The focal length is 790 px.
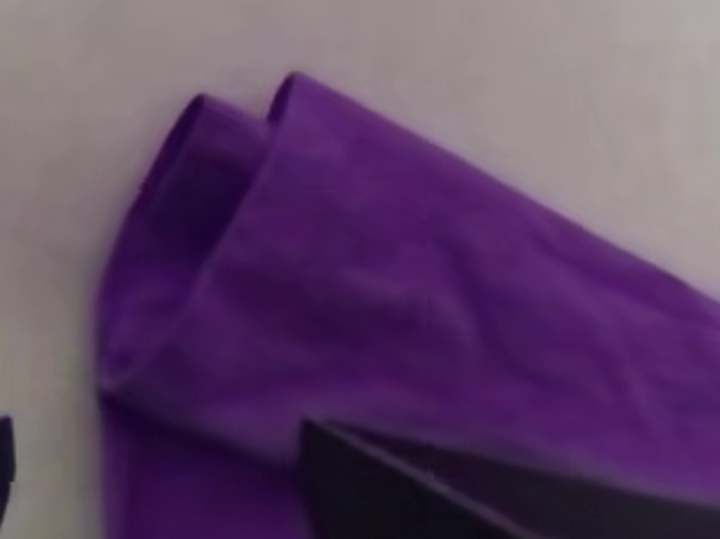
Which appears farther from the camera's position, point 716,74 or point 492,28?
point 716,74

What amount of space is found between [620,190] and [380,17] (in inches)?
3.49

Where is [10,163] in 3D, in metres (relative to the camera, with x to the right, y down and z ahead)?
(-0.064, -0.020, 0.135)

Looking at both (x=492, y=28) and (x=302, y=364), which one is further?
(x=492, y=28)

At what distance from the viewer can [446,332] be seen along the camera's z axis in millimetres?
170

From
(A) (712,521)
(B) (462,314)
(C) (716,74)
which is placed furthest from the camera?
(C) (716,74)

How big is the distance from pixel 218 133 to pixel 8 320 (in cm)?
5.4

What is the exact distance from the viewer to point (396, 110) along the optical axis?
176mm

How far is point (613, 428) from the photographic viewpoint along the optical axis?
0.20 meters

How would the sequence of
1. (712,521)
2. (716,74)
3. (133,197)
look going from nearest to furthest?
(712,521) → (133,197) → (716,74)

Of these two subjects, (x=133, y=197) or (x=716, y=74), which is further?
(x=716, y=74)

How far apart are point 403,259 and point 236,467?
5.5 cm

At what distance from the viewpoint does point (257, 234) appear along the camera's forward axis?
147 millimetres

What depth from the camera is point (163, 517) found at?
152 mm

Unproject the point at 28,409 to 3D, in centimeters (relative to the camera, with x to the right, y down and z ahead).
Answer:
(-6.2, 2.8, 14.0)

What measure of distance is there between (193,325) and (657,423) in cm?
14.1

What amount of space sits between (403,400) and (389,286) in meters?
0.03

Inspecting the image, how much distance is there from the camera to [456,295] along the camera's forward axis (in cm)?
17.0

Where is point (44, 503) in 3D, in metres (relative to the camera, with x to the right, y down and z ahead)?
(-0.061, 0.048, 0.143)

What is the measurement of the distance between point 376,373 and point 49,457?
0.07 m

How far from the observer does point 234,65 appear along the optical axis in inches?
6.14

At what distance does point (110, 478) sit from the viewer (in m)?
0.15

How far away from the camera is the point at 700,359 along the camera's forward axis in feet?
0.73
